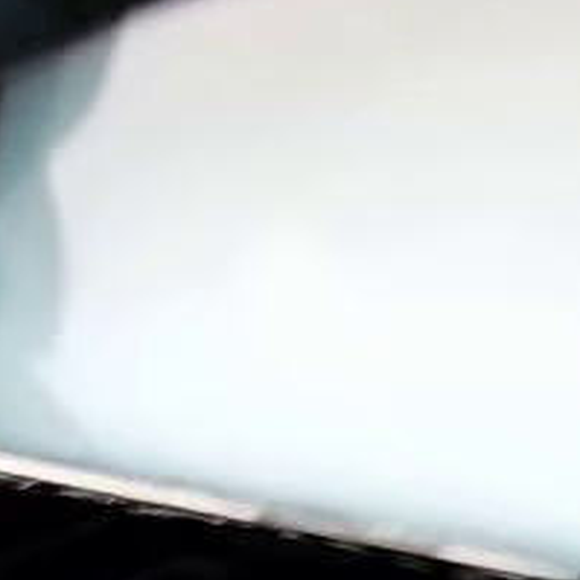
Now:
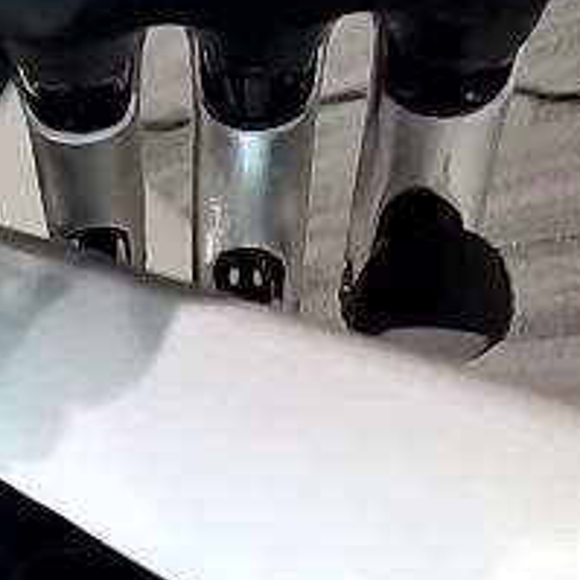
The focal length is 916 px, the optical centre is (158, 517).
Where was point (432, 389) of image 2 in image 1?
moved
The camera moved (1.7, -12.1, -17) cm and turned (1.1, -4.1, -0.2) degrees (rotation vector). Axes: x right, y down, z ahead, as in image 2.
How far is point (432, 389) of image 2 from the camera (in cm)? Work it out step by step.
Match in image 1: it moved, so can't triangulate
Estimated depth ~ 8.1 cm
